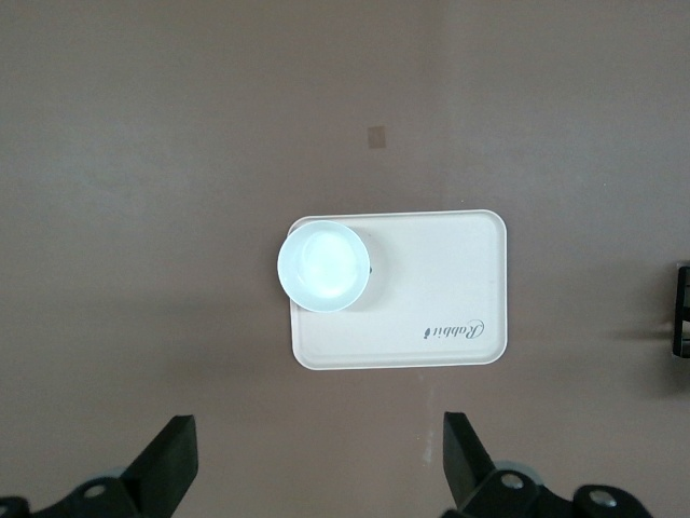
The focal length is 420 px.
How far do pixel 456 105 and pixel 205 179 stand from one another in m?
0.36

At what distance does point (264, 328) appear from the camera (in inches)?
23.71

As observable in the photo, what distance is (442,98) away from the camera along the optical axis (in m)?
0.57

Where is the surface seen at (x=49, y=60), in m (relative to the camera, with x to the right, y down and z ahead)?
(-0.415, -0.281, 0.574)

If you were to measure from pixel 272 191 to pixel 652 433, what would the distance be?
65.3 cm

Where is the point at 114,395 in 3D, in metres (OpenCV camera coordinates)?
(-0.346, 0.195, 0.613)

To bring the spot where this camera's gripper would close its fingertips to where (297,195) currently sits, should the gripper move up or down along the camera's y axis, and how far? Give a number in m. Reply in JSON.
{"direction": "up", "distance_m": 0.157}

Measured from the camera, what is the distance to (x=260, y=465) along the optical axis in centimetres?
62.0

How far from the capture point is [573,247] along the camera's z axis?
58.5 cm

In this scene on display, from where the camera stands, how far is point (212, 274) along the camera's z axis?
1.958 ft

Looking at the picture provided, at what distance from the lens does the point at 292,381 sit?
0.61 m

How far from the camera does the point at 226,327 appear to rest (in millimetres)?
603

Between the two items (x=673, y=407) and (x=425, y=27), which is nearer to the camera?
(x=425, y=27)

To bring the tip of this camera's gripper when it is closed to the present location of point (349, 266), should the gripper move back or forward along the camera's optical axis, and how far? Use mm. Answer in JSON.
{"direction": "forward", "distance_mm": 408}

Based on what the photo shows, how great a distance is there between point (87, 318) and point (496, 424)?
61.7 centimetres

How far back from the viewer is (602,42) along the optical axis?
1.835 ft

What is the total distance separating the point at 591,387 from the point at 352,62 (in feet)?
1.88

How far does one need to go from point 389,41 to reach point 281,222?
0.943 ft

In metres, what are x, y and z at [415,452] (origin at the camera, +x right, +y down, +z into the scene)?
(0.099, 0.279, 0.615)

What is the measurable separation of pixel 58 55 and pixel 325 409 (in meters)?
0.62

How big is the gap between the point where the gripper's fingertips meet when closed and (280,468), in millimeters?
525

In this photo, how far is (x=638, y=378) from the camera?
1.968 ft

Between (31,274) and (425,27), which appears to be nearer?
(425,27)

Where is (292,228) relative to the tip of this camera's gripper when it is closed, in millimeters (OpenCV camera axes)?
(-67, -112, 418)
